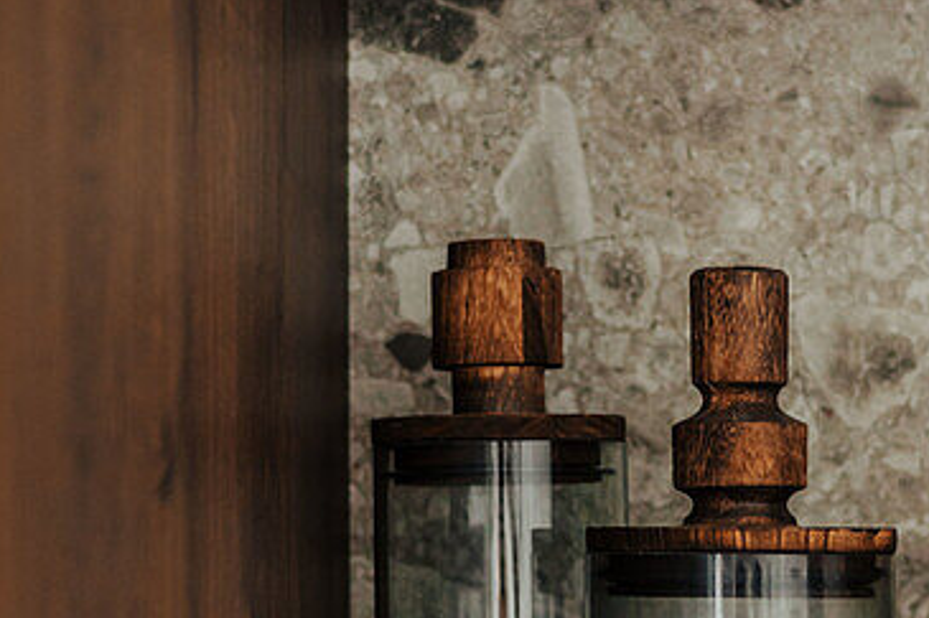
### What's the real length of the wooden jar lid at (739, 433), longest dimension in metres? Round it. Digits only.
0.1

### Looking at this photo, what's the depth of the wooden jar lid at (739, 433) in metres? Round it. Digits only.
1.2

